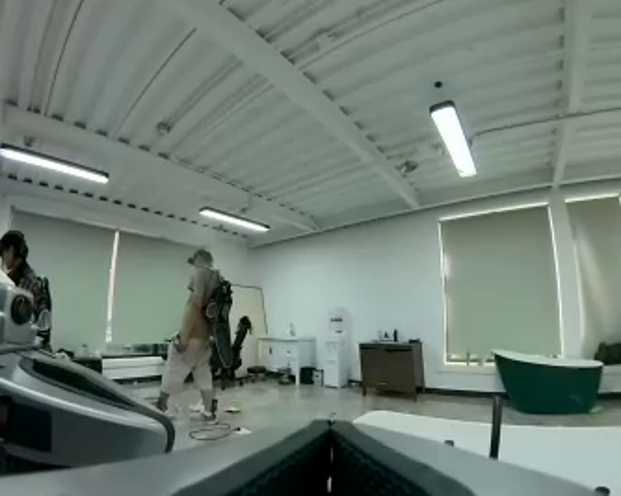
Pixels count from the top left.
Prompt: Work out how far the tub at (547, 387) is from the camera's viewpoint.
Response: 2.10 m or so.

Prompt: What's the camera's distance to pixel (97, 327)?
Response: That's 3.87 m.

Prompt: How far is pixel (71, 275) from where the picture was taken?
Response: Roughly 3.75 m from the viewpoint.

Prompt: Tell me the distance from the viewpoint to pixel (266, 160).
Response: Close to 3.24 m.

